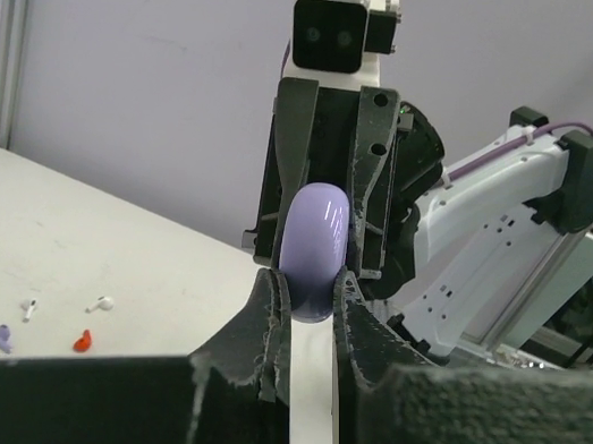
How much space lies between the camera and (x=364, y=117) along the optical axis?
0.738 feet

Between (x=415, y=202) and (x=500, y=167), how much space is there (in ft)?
0.302

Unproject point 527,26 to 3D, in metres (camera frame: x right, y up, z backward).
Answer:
(0.353, 0.299, -0.661)

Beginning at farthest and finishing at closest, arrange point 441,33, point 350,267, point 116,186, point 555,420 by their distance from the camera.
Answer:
point 116,186 > point 441,33 > point 350,267 > point 555,420

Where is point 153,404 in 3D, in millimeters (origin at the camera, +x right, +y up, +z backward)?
(-13, -16, -39)

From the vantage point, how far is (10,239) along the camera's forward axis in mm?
619

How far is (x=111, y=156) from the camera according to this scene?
0.840m

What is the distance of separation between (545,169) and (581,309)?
256.8cm

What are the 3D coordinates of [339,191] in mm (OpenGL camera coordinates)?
(15, 10, -154)

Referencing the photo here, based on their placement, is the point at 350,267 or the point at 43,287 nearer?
the point at 350,267

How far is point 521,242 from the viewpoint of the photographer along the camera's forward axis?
472 mm

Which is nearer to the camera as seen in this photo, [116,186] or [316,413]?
[316,413]

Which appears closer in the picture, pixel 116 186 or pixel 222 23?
pixel 222 23

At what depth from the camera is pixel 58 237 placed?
2.173 ft

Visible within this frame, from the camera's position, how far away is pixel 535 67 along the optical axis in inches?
26.80

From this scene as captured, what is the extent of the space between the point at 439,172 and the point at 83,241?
549 mm

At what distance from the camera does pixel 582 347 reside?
178.2cm

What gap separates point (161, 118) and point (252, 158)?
175 mm

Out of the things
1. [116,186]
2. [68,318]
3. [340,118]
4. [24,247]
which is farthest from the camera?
[116,186]

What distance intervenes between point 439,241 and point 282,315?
294mm

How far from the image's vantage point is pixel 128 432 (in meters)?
0.035

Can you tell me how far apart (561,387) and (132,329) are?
23.21 inches

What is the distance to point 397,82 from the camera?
71.7 cm
